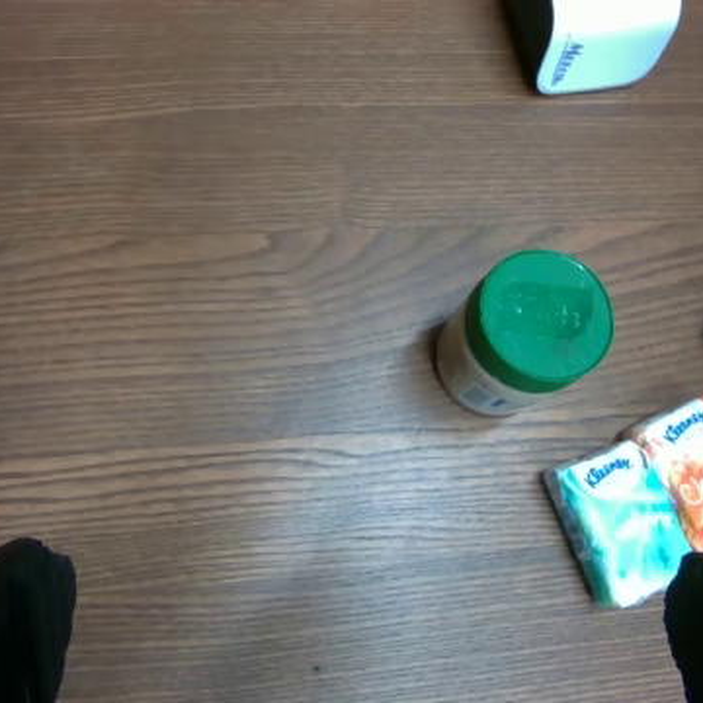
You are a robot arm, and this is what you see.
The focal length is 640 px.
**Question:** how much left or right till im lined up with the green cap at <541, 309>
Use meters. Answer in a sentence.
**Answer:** Relative to the jaws, the side-to-side position of the green cap at <541, 309> is 0.081 meters right.

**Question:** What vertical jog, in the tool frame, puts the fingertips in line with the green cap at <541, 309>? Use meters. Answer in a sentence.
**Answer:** The gripper's vertical error to the green cap at <541, 309>, expressed in its own frame, is 0.038 meters down.

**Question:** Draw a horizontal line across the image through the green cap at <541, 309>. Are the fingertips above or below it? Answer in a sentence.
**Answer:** In the image, the fingertips are below the green cap at <541, 309>.

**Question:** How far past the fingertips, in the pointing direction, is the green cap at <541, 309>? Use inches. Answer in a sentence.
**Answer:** The approach-axis offset between the TCP and the green cap at <541, 309> is 7.9 inches.

